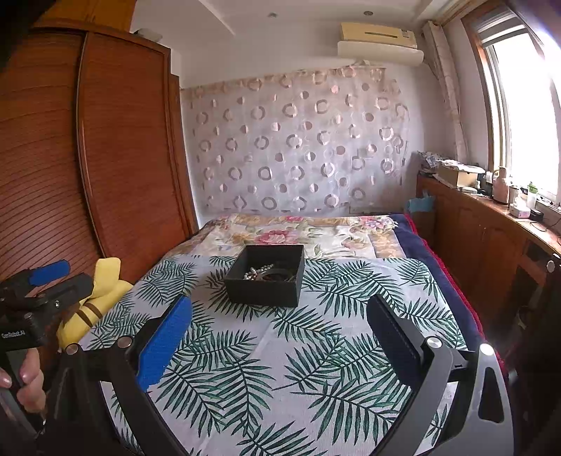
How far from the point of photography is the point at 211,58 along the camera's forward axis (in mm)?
1695

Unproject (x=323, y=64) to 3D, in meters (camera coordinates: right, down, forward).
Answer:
(0.429, -1.678, 1.588)

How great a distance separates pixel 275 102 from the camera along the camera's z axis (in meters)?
1.827

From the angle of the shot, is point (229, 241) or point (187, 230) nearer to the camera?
point (229, 241)

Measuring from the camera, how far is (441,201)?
1408 millimetres

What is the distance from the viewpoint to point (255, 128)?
6.438ft

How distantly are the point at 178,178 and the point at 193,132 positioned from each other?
1084 mm

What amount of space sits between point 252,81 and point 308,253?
72.16 inches

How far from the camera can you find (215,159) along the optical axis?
2160mm

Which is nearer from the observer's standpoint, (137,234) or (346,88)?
(137,234)

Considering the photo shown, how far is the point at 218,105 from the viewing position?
1906mm

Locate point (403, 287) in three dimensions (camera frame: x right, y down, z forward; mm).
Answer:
(234, 97, 353)

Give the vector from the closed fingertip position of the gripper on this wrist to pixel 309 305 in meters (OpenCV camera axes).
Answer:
(0.049, 0.082, 0.225)

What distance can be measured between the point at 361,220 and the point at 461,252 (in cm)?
82.9

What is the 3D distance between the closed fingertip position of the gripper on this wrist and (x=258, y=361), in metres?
0.190

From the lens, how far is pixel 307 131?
1.902m

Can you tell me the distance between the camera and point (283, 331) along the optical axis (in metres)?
0.308

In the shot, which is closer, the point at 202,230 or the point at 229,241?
the point at 229,241

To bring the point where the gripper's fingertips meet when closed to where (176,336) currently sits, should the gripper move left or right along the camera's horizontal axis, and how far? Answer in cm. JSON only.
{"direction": "left", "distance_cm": 5.0}

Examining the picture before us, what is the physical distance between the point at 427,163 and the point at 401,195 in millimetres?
450

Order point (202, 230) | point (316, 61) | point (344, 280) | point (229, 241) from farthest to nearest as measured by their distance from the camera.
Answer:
point (316, 61)
point (202, 230)
point (229, 241)
point (344, 280)

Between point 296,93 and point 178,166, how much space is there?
1319 millimetres

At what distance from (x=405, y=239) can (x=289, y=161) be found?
4.499ft

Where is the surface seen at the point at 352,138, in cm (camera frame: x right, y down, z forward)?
(70.1, -93.8, 184.5)

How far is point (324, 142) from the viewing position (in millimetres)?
1919

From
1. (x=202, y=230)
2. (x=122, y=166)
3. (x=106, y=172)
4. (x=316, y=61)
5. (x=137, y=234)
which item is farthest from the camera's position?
(x=316, y=61)

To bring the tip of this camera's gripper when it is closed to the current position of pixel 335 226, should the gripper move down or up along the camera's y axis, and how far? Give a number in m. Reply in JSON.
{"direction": "up", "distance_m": 0.103}
